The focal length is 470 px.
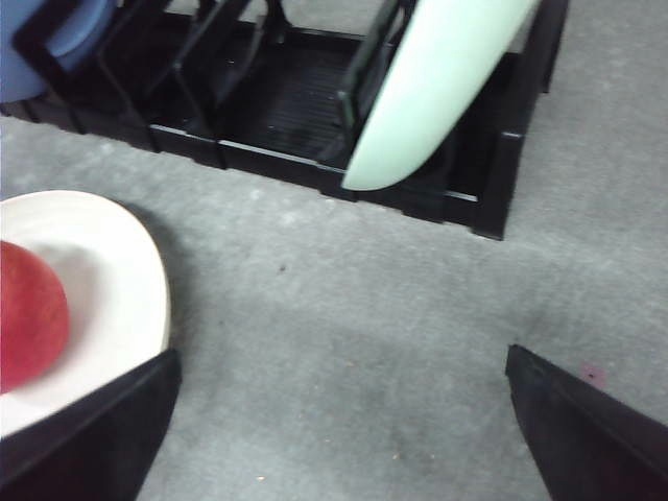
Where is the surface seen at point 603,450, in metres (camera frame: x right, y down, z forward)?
(0.045, 0.035, 0.082)

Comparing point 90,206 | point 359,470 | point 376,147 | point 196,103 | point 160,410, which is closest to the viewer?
point 160,410

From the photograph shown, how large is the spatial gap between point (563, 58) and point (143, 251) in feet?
0.909

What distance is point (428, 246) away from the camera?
0.252 m

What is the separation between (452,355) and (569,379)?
0.392ft

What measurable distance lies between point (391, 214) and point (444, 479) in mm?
135

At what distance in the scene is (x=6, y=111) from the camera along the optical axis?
0.367 m

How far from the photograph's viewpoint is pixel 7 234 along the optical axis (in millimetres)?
294

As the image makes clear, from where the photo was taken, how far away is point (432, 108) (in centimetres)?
14.8

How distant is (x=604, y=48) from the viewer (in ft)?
0.964

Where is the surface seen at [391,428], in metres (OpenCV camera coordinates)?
(0.022, 0.081, 0.214)

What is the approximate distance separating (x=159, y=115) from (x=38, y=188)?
10.3cm

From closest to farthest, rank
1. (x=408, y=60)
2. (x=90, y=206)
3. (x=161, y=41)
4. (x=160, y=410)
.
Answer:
(x=160, y=410) → (x=408, y=60) → (x=90, y=206) → (x=161, y=41)

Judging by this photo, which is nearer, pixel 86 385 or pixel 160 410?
pixel 160 410

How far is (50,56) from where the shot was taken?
30.4 cm

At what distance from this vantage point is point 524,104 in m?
0.187

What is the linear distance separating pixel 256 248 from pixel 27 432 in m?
0.193

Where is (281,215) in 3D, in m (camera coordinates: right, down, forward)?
(-0.037, -0.020, 0.280)

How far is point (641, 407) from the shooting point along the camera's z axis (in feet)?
0.653

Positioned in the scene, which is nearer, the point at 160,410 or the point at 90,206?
the point at 160,410

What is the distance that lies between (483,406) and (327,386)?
0.237 feet

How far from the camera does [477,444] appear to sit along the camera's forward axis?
0.671ft

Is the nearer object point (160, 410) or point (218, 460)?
point (160, 410)
